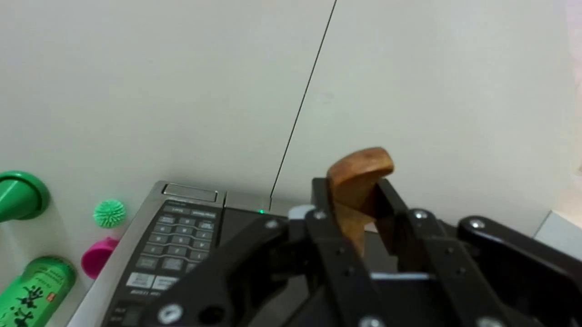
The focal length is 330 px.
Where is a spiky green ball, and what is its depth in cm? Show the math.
Position in the image: (109, 213)
Endpoints: (109, 199), (109, 228)
Span in the image = 228 - 199 = 29 px
Physical span: about 3.9 cm
Distance from the camera = focal length * physical span / span in the image = 330 * 3.9 / 29 = 44.4 cm
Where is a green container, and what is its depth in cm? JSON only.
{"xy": [38, 290], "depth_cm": 43.3}
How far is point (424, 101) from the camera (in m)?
0.453
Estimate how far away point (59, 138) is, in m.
0.424
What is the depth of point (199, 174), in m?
0.460
